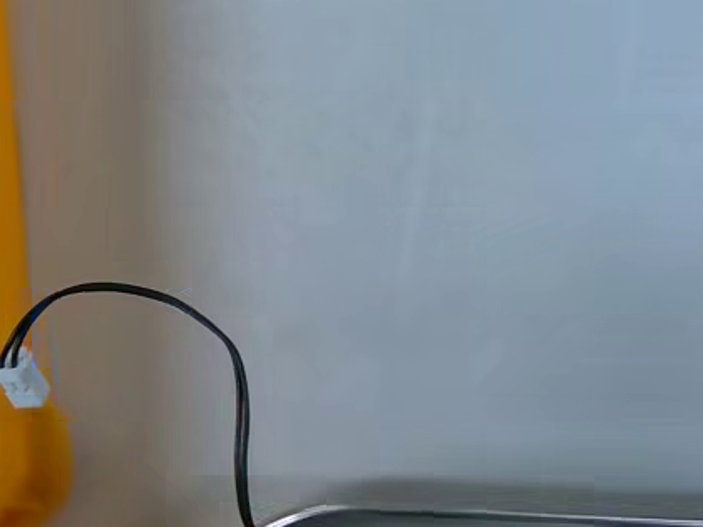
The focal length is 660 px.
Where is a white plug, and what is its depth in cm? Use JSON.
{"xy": [25, 383], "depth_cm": 19.3}
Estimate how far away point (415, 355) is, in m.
0.19
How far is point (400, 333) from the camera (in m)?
0.19
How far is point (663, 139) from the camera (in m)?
0.18
